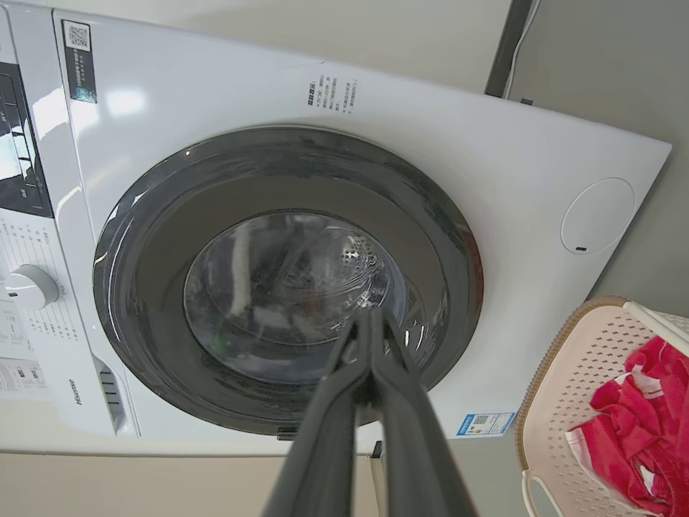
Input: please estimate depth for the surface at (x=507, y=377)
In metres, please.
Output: Depth: 0.618 metres.
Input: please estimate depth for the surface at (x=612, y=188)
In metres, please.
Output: Depth: 0.453 metres.
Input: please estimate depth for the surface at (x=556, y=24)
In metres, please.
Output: Depth: 0.704 metres.
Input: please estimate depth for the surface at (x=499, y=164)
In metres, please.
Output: Depth: 0.429 metres.
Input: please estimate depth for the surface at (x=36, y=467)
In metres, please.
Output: Depth: 1.085 metres.
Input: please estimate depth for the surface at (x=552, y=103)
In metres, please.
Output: Depth: 0.697 metres.
